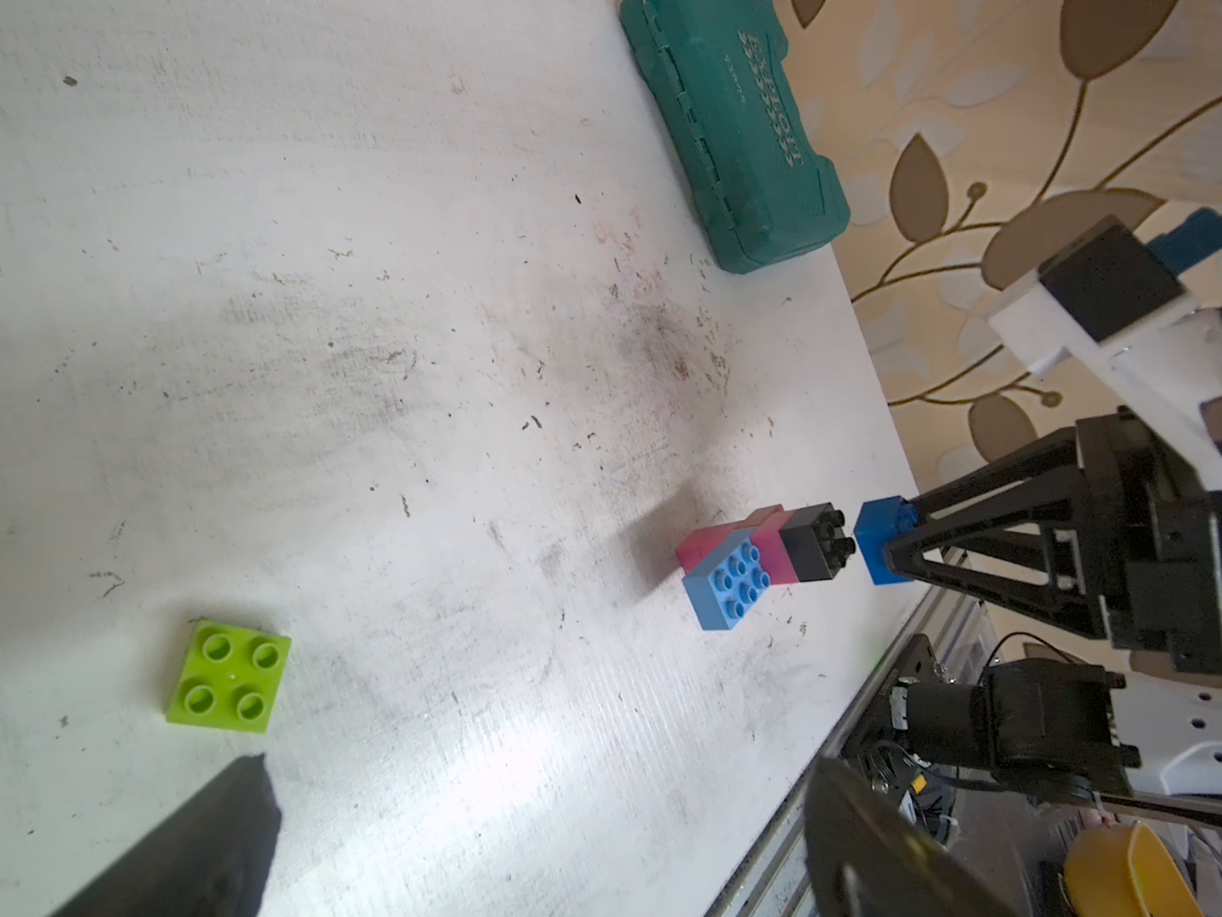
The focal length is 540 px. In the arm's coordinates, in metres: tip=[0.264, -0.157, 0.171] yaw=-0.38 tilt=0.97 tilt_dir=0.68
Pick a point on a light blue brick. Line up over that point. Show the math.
Light blue brick: at (726, 584)
Spot straight below the gripper: (309, 727)
Gap right in the image ≈ 0.202 m
Gap up in the image ≈ 0.064 m
Image right, in the arm's axes = (cos(yaw), sin(yaw)) = (cos(-0.38), sin(-0.38)) = (0.929, -0.371)
Image up, in the arm's axes = (-sin(yaw), cos(yaw)) = (0.371, 0.929)
Move = gap right × image right + gap up × image up = 0.202 × (0.929, -0.371) + 0.064 × (0.371, 0.929) = (0.211, -0.015) m
Goal = tip + move = (0.264, -0.157) + (0.211, -0.015) = (0.475, -0.172) m
Length of the move = √(0.211² + (-0.015)²) = 0.212 m
Lined up to begin with (within 0.02 m)? 0.212 ≥ 0.02, so no
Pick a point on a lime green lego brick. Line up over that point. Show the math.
Lime green lego brick: at (233, 671)
Spot straight below the gripper: (309, 727)
Gap right in the image ≈ -0.033 m
Gap up in the image ≈ 0.019 m
Image right, in the arm's axes = (cos(yaw), sin(yaw)) = (cos(-0.38), sin(-0.38)) = (0.929, -0.371)
Image up, in the arm's axes = (-sin(yaw), cos(yaw)) = (0.371, 0.929)
Move = gap right × image right + gap up × image up = -0.033 × (0.929, -0.371) + 0.019 × (0.371, 0.929) = (-0.024, 0.030) m
Goal = tip + move = (0.264, -0.157) + (-0.024, 0.030) = (0.240, -0.127) m
Length of the move = √((-0.024)² + 0.030²) = 0.038 m
Lined up to begin with (within 0.02 m)? 0.038 ≥ 0.02, so no
